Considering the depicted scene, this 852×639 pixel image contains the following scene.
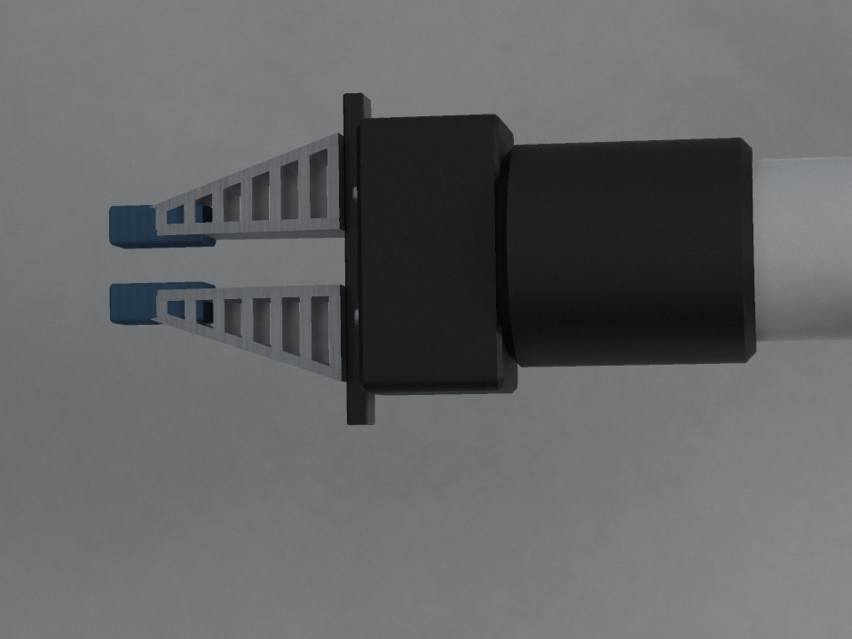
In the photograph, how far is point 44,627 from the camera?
0.815 m

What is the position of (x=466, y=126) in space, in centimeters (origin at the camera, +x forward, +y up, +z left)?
(64.9, 5.3, -1.1)

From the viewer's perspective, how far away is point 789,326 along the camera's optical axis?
2.106 ft

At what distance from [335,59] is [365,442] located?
17.2 cm

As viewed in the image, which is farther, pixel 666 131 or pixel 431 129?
pixel 666 131

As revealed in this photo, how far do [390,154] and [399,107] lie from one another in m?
0.276

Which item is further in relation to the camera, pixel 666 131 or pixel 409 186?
pixel 666 131

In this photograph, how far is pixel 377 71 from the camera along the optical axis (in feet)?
3.067

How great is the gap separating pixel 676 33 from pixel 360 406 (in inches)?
13.09

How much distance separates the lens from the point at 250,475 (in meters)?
0.844

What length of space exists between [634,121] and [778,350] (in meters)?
0.114

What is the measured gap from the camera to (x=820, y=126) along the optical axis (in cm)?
91.8

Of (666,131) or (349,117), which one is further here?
(666,131)

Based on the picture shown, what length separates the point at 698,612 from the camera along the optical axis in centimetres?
81.5

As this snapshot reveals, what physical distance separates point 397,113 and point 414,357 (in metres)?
0.291

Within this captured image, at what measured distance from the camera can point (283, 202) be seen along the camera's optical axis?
26.29 inches

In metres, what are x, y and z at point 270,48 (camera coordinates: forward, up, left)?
(0.941, 0.108, 0.062)

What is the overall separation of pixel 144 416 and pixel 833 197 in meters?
0.315

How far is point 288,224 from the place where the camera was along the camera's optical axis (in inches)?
26.10

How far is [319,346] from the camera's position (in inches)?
26.46

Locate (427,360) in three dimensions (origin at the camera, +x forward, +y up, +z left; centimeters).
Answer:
(64.7, -1.1, 0.0)
